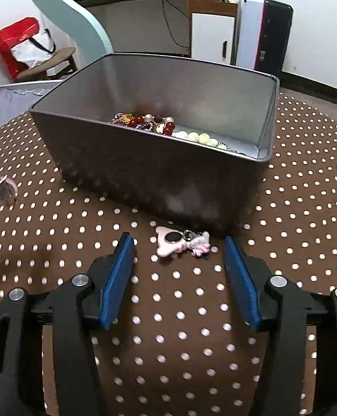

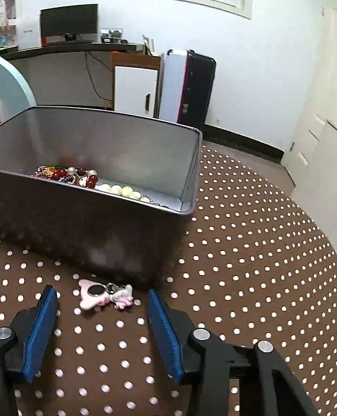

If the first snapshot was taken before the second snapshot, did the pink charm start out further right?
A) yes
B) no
A
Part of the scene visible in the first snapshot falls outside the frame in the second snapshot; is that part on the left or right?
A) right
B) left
B
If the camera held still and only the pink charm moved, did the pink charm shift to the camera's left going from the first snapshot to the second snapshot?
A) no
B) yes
B
